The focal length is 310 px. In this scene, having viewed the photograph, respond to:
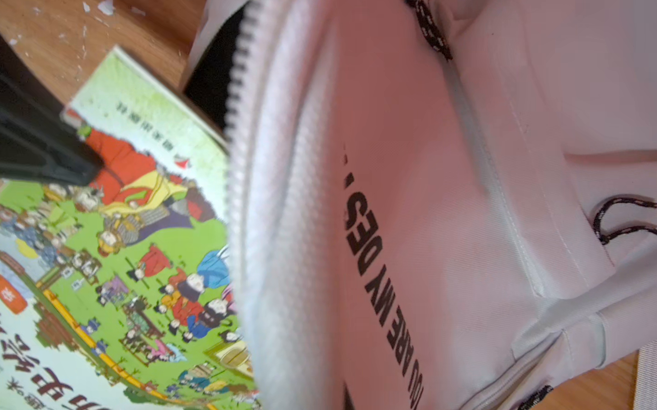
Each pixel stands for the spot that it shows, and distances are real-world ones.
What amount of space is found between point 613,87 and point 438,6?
0.472ft

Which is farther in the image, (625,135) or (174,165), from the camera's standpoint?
(625,135)

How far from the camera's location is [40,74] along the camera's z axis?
20.0 centimetres

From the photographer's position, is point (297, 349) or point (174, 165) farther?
point (174, 165)

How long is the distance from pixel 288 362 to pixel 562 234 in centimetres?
25.6

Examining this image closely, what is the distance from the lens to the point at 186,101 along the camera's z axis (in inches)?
4.50

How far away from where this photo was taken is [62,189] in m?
0.132

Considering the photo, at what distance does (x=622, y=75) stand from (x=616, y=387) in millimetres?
237

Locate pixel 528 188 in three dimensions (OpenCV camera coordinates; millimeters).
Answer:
(147, -12, 236)

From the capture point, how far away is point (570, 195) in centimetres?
23.7

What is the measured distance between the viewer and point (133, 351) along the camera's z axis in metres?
0.161

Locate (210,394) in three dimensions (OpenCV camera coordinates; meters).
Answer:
(-0.067, 0.099, 0.176)

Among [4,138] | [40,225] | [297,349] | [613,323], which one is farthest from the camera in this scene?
[613,323]

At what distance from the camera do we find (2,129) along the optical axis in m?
0.096

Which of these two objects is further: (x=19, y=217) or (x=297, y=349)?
(x=19, y=217)

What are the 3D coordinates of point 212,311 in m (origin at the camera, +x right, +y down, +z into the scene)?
(-0.055, 0.046, 0.145)

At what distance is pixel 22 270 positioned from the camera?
0.150 meters

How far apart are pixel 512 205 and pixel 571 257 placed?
6.0cm

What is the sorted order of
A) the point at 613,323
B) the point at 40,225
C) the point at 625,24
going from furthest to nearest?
the point at 613,323
the point at 625,24
the point at 40,225

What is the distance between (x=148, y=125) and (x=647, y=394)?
41.5 centimetres

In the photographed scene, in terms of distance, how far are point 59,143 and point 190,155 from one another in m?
0.044

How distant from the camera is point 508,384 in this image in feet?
0.858

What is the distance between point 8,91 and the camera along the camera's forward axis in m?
0.093
